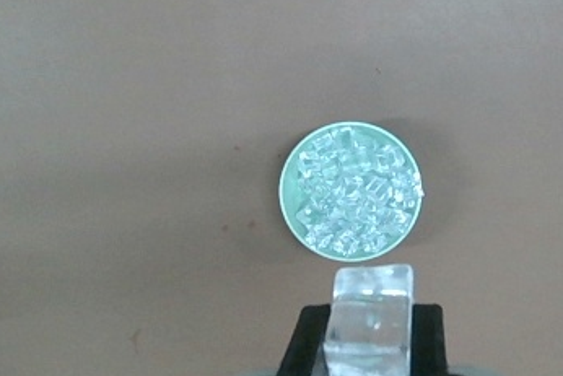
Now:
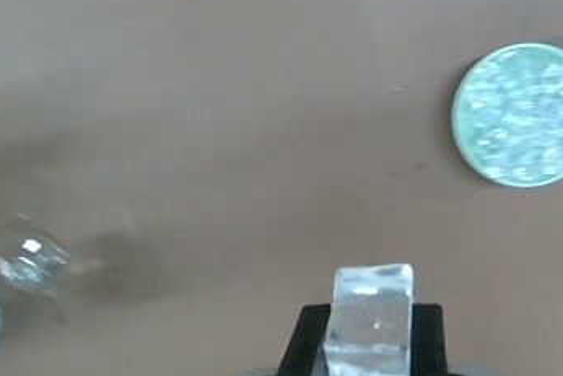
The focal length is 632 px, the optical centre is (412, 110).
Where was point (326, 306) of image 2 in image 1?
on the gripper
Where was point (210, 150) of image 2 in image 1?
[47, 178]
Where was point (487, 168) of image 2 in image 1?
[308, 236]
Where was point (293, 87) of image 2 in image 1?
[138, 129]
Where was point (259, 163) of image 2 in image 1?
[93, 198]
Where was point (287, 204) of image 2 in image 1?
[115, 242]
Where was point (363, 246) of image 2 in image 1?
[186, 295]
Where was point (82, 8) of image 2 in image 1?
out of view
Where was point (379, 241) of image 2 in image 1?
[203, 292]
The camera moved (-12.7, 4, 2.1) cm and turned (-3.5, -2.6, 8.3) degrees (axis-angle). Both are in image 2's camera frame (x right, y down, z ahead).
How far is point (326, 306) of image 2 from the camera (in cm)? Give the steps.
In image 1: it moves with the camera, so can't triangulate
Depth ≈ 15.4 cm
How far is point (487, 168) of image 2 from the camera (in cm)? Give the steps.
In image 1: (308, 236)
Lens distortion: small
Without the rotation = (308, 236) rotated by (3.5, 2.6, -8.3) degrees = (354, 207)
Shift in x = 354 - 487 = -133 px
Pixels from centre = 354 - 412 = -58 px
Depth = (focal length · move right - pixels from centre · move ahead) / shift = (632 · (-12.7) - (-58) · 2.1) / (-133) = (-8026.4 - (-121.8)) / (-133) = -7904.6 / (-133) = 59.4 cm
